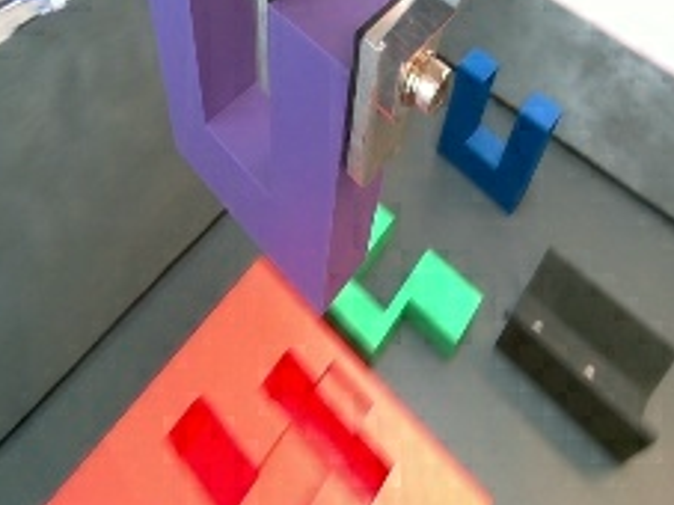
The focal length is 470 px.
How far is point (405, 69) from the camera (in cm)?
11.7
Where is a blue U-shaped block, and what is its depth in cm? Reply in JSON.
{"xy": [503, 170], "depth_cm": 48.8}
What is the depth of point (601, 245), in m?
0.491
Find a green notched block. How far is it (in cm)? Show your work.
Location: (437, 298)
Edges: (357, 346), (438, 255)
Apparent size = sqrt((438 - 357)^2 + (346 - 255)^2) = 122 px
True size: about 10.5 cm
Depth = focal length * true size / apparent size = 470 * 10.5 / 122 = 40.5 cm
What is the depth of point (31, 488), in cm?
37.5
